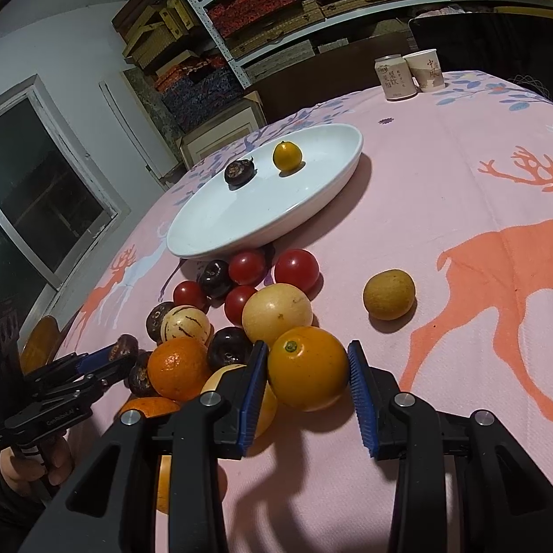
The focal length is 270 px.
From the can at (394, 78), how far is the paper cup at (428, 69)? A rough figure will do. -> 71 millimeters.
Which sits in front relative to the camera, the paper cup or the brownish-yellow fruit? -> The brownish-yellow fruit.
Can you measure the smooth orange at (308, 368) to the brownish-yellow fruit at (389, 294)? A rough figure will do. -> 58 millimeters.
